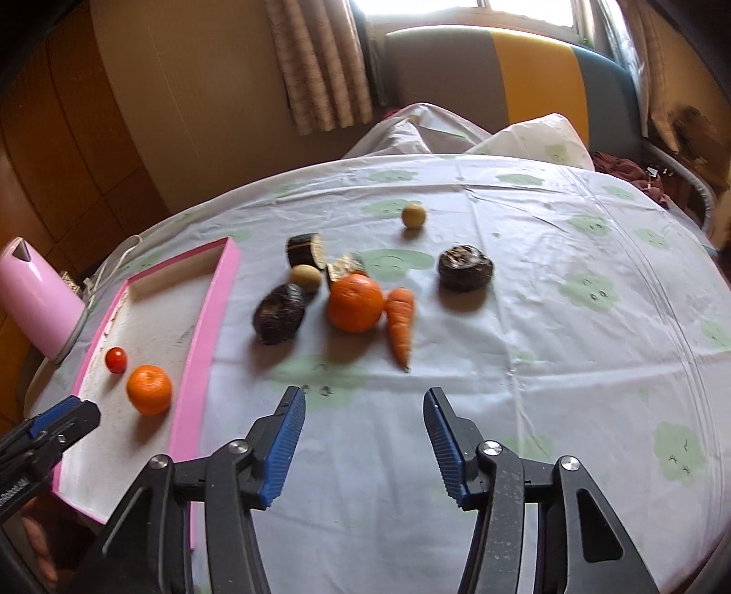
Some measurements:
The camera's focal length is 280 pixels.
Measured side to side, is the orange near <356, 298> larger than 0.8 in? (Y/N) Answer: Y
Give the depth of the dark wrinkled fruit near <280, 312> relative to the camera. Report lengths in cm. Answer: Maybe 19.1 cm.
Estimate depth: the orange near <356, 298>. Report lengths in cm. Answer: The depth is 17.7 cm.
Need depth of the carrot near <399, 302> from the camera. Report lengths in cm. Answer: 18.6 cm.
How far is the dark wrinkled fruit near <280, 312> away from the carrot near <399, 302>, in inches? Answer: I get 3.3 in.
